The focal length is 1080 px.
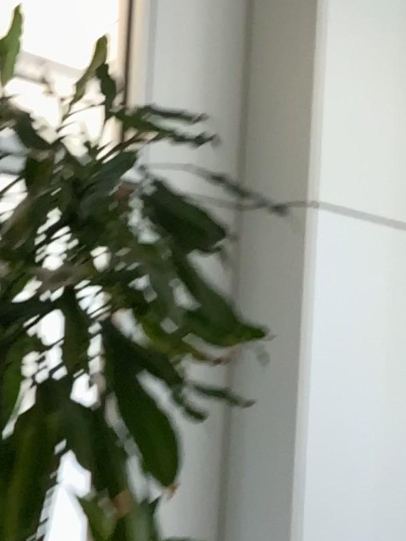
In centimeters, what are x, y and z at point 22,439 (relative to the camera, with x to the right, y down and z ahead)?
(-25, 24, 157)

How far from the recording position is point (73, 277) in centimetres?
169

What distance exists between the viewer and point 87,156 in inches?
73.8

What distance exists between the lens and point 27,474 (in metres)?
1.65

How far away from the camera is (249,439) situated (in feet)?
9.35

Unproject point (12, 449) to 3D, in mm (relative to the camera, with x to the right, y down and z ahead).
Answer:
(-271, 257, 1588)

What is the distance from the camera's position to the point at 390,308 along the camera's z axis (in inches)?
126

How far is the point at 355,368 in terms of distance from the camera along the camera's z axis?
3.05m

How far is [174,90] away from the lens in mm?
2858

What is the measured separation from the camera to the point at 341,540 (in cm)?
297

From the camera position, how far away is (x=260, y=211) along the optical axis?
9.52 feet
